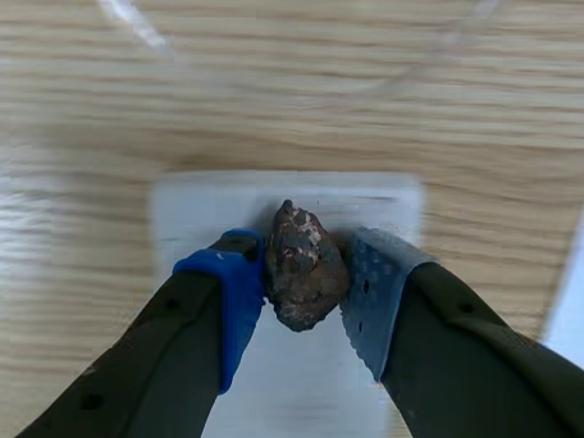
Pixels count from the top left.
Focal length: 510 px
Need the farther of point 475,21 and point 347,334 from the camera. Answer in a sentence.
Comparing how far point 475,21 and point 347,334 are from the camera, the farther is point 347,334.
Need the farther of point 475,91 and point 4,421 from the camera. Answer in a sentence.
Comparing how far point 475,91 and point 4,421 are from the camera, the farther is point 4,421.
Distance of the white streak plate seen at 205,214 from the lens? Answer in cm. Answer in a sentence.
The depth of the white streak plate seen at 205,214 is 11.2 centimetres.
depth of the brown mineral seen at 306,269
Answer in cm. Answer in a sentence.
The brown mineral seen at 306,269 lies at roughly 12.4 centimetres from the camera.
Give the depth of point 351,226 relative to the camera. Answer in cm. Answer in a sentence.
Point 351,226 has a depth from the camera of 11.8 centimetres.
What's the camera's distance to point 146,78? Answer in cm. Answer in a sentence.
Point 146,78 is at a depth of 11.0 centimetres.
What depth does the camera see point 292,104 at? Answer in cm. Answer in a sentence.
The picture puts point 292,104 at a depth of 11.3 centimetres.
